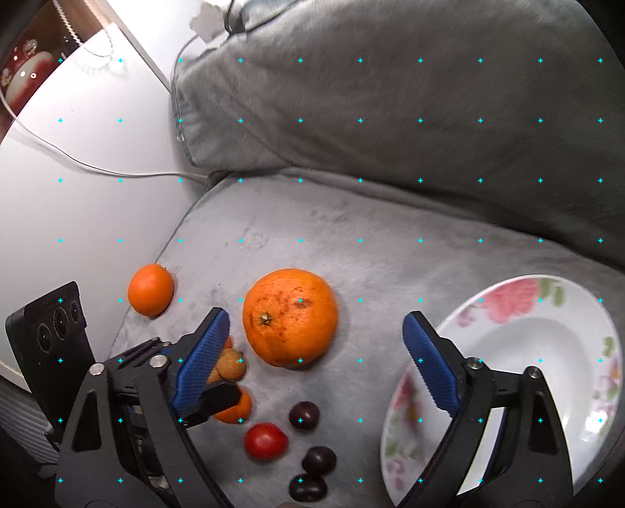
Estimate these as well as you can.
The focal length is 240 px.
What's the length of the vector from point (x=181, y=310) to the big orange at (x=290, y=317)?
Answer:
19.7 centimetres
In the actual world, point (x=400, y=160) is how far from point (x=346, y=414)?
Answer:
19.9 centimetres
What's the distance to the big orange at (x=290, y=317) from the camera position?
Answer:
14.3 centimetres
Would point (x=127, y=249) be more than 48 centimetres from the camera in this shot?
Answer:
no
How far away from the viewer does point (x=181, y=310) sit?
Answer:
26.3 centimetres
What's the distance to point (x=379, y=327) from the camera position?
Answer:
16.5 centimetres
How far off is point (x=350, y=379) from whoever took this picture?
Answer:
15.2 centimetres
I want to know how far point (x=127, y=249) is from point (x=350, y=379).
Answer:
39.0 centimetres
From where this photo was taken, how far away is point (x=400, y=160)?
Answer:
17.9 centimetres
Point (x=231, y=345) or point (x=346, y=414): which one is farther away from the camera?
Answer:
point (x=231, y=345)
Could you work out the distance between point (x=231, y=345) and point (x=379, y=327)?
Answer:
13.5 centimetres
